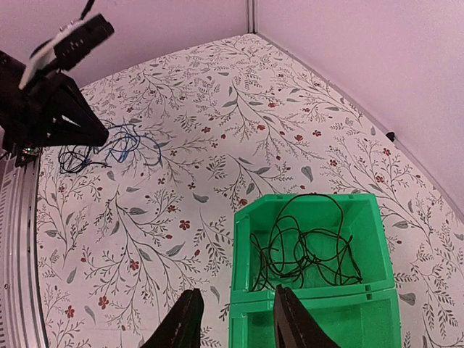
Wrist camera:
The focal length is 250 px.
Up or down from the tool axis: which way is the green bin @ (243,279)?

Shift down.

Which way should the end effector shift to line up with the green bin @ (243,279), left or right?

It's right for the green bin @ (243,279).

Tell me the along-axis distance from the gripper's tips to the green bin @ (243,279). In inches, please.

4.8 inches ahead.

